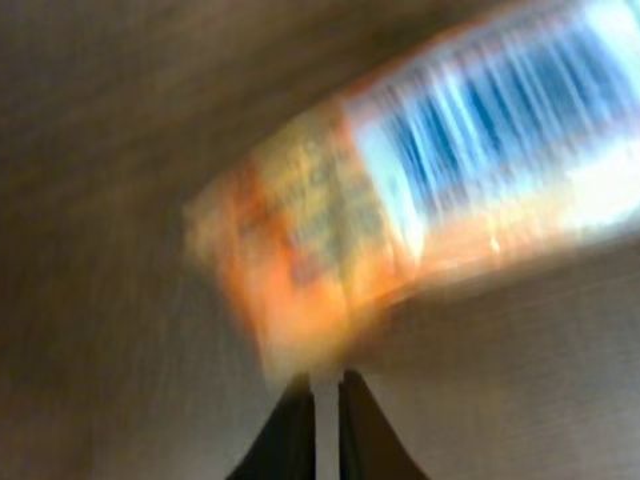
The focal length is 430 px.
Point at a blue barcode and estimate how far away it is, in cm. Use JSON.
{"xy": [487, 114], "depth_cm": 9.8}
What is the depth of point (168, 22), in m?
0.113
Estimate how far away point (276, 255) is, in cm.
10.9
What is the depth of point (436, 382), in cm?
10.2
